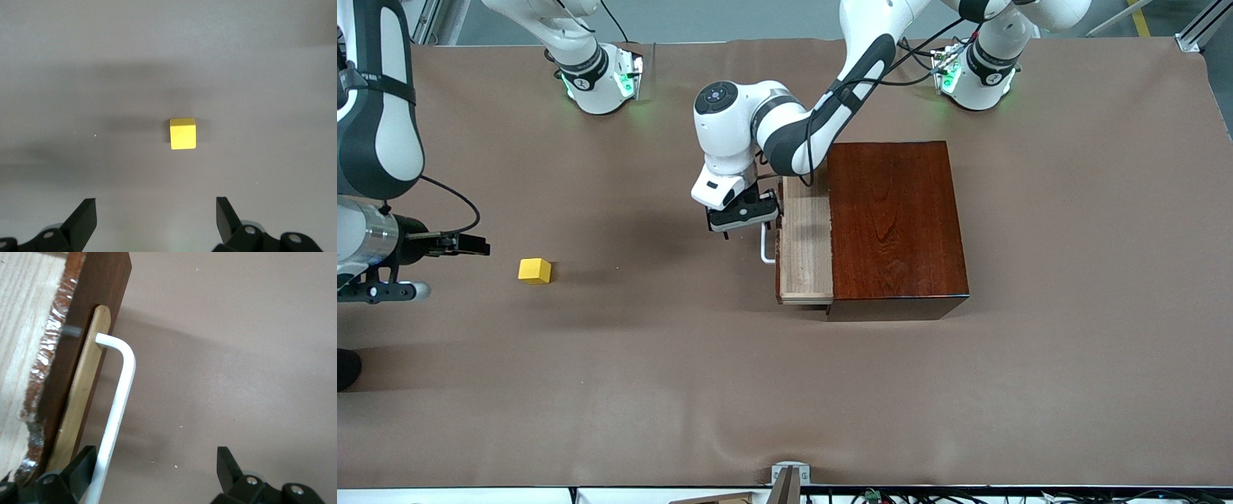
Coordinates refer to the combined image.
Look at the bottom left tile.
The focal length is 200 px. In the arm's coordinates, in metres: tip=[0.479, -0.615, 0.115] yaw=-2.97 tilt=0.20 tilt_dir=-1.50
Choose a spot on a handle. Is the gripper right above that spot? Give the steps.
Handle: pixel (118, 404)
Where the gripper would land: (161, 433)
Gap right in the picture ≈ -0.024 m
Gap up in the picture ≈ 0.043 m
Picture right, in the arm's axes = (cos(yaw), sin(yaw)) = (cos(-2.97), sin(-2.97)) = (-0.985, -0.171)
Picture up, in the arm's axes = (-sin(yaw), cos(yaw)) = (0.171, -0.985)
Move = gap right × picture right + gap up × picture up = -0.024 × (-0.985, -0.171) + 0.043 × (0.171, -0.985) = (0.031, -0.038) m
Target = tip + move = (0.479, -0.615) + (0.031, -0.038) = (0.510, -0.653) m
Length of the move = √(0.031² + (-0.038)²) = 0.049 m
Lined up (within 0.02 m)? 0.049 ≥ 0.02, so no
